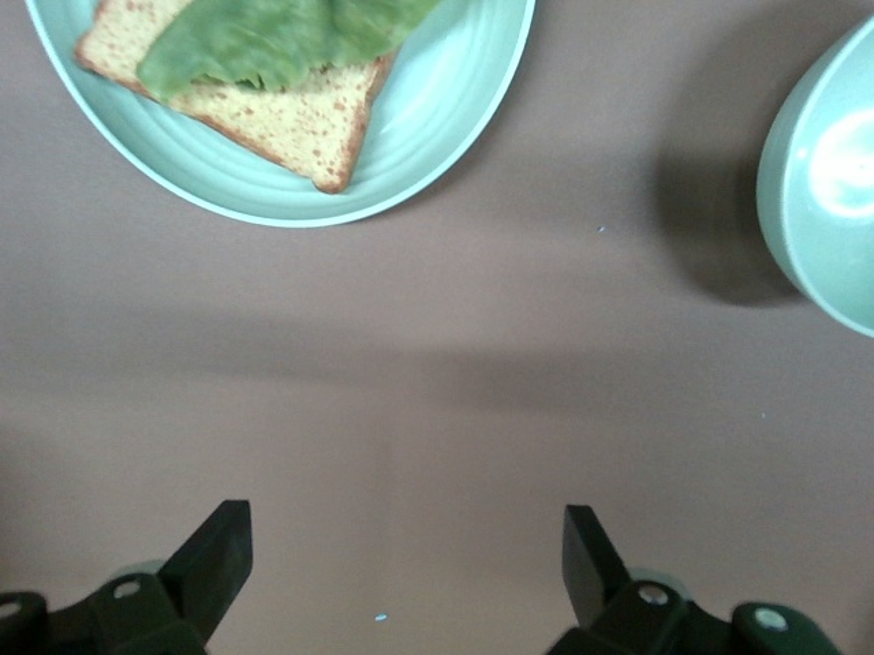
need to line the fingers up with the blue plate @ <441, 96>, which way, left or right?
[a] left
[b] right
Answer: b
Camera-to-blue plate @ <441, 96> range?
[a] 224 mm
[b] 323 mm
[c] 156 mm
Answer: a
Tell me the up/down offset of the blue plate @ <441, 96> relative to the end effector's line of sight in the wrist image.
[a] down by 157 mm
[b] up by 157 mm
Answer: b
